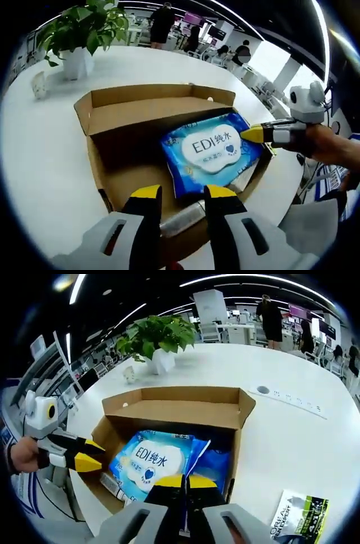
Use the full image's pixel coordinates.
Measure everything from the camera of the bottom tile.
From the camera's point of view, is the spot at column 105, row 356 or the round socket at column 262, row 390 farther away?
the spot at column 105, row 356

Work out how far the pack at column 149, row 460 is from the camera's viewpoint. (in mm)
156 mm

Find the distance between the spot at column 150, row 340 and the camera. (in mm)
392 mm

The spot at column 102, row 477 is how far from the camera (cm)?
19.3 cm

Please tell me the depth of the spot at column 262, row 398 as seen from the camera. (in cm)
28.0 cm

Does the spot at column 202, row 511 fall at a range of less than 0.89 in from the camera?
no

